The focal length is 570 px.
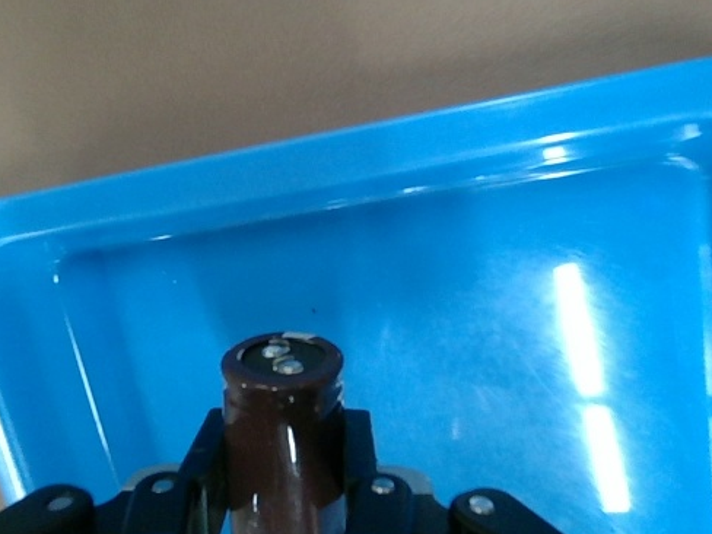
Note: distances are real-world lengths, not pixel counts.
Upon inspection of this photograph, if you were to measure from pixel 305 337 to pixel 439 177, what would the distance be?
58 millimetres

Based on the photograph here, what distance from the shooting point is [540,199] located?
171 mm

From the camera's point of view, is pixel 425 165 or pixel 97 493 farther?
pixel 97 493

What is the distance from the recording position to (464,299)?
0.598ft

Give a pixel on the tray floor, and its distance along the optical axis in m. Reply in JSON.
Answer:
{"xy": [464, 333], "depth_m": 0.185}

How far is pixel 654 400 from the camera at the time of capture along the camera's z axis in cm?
18.3

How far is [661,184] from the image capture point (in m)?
0.166

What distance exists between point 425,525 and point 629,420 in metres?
0.103

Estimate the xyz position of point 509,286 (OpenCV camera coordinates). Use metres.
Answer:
(0.048, 0.006, 0.179)

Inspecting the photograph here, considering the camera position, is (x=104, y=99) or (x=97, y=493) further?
(x=97, y=493)

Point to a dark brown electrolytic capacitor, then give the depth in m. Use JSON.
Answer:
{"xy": [277, 454], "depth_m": 0.128}

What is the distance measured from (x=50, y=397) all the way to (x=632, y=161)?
0.686 ft

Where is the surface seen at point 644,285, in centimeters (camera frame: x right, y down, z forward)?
(8.6, 0.5, 17.4)

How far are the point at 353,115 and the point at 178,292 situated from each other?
0.086m

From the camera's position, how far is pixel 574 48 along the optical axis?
0.161m

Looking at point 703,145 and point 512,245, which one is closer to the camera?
point 703,145

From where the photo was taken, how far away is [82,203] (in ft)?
0.523

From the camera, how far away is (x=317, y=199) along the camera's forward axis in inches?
6.47

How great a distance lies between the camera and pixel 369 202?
0.177 metres
